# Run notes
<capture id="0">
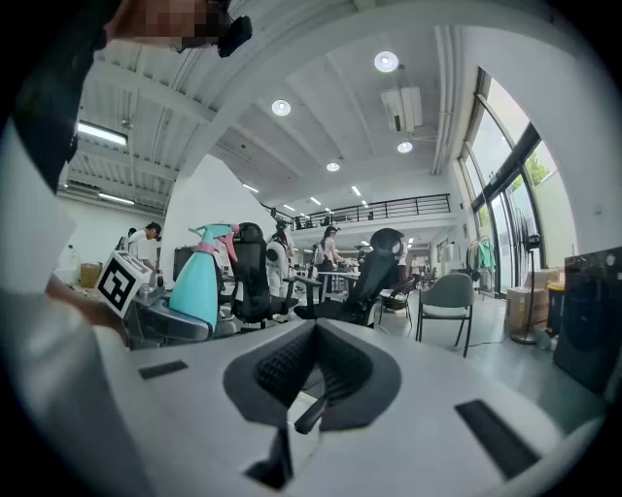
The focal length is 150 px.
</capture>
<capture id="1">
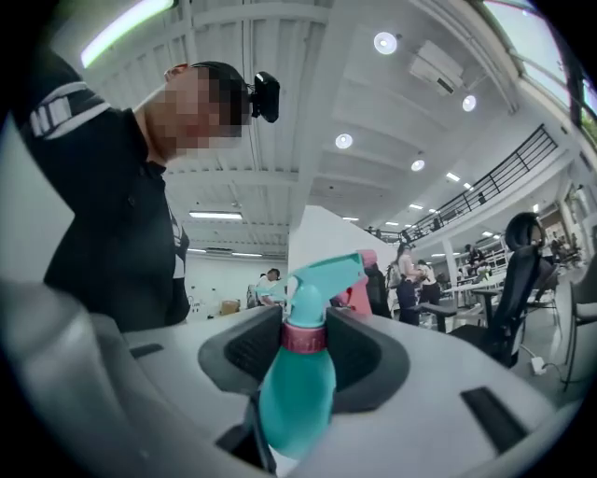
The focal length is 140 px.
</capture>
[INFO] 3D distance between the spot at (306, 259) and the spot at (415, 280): 215 cm
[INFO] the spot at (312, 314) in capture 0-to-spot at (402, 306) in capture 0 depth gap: 144 cm
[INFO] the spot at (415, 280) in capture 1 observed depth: 141 cm
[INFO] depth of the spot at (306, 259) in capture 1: 313 cm
